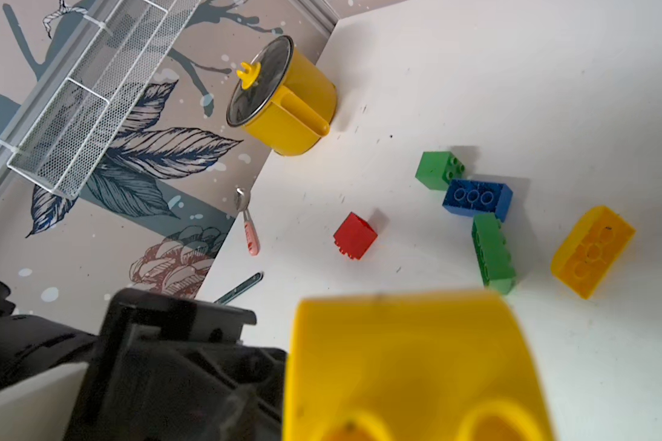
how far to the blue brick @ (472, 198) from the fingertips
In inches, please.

13.6

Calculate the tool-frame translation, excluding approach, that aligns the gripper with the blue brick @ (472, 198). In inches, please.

4.5 to the right; 4.7 down

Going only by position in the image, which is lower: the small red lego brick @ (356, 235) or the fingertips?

the fingertips

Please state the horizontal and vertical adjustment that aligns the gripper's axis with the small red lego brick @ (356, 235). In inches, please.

0.3 to the left; 7.7 down

